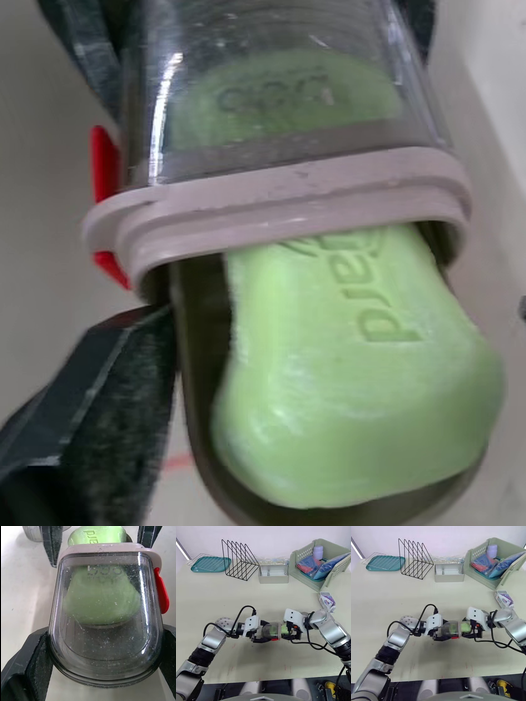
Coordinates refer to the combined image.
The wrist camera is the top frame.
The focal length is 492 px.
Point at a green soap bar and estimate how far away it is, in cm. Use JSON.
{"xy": [353, 362], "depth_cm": 7.3}
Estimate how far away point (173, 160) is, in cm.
8.0
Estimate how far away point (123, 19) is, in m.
0.111
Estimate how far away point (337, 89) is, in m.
0.087
